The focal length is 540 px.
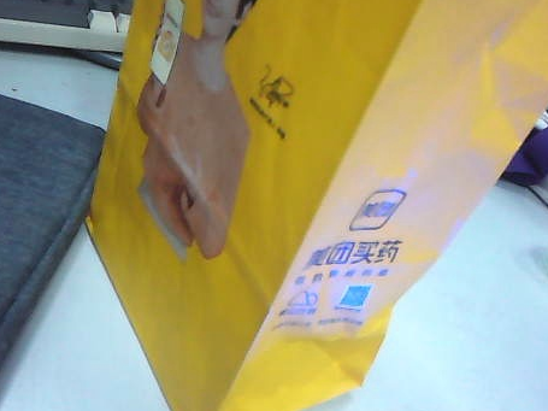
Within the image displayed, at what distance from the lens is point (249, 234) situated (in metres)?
0.18

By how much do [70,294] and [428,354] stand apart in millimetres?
201

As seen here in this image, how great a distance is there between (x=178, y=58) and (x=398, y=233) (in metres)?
0.11

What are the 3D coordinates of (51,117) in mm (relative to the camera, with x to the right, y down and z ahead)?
(-143, -57, 348)

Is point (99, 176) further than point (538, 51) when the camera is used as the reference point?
Yes

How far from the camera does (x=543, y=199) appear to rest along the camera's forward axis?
0.53m

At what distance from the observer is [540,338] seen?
36.4 centimetres

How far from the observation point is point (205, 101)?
200 millimetres

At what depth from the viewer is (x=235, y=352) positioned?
0.650ft

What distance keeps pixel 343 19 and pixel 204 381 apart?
0.15m

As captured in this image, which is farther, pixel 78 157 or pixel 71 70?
pixel 71 70

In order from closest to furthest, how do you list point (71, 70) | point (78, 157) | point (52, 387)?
point (52, 387)
point (78, 157)
point (71, 70)

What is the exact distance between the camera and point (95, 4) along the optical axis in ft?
1.55

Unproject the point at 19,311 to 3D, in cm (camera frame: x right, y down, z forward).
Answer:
(-10.9, 4.5, 23.2)

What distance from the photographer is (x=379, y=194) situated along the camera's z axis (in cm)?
17.2

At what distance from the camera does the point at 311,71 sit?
0.15 metres

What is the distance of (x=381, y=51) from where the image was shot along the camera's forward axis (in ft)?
0.44

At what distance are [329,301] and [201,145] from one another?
76mm

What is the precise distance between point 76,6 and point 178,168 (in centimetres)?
31.1

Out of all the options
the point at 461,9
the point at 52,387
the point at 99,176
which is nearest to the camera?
the point at 461,9

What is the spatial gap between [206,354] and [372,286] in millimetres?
71

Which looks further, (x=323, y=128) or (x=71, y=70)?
(x=71, y=70)

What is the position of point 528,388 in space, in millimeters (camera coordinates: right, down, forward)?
(146, 106, 322)
